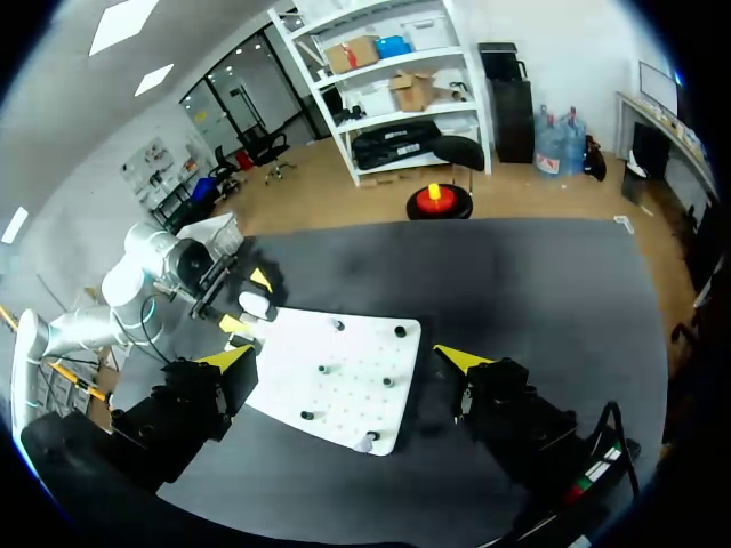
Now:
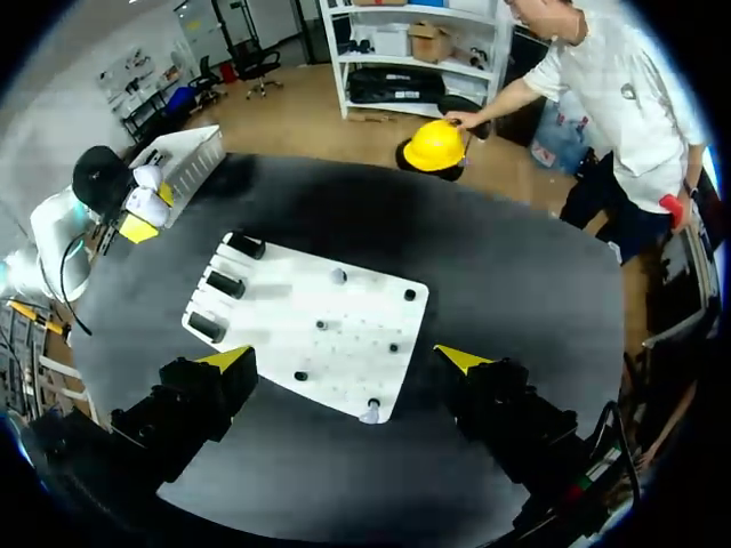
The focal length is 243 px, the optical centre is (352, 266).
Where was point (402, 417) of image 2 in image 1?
[403, 450]
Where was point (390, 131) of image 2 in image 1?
[402, 189]
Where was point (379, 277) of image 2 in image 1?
[372, 321]
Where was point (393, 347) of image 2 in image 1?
[388, 381]
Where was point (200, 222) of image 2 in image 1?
[225, 296]
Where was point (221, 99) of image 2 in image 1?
[242, 187]
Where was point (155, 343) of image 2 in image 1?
hidden
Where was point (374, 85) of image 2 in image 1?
[376, 148]
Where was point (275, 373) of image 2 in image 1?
[285, 415]
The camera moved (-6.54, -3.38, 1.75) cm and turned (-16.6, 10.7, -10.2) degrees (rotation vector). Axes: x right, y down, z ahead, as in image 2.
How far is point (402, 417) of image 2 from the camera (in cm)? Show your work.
Same point in image 1: (403, 450)
Lens distortion: too large to triangulate
Estimated depth ≈ 21.1 cm
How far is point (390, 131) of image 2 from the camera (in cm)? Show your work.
Same point in image 1: (402, 189)
Lens distortion: too large to triangulate
Estimated depth ≈ 160.4 cm
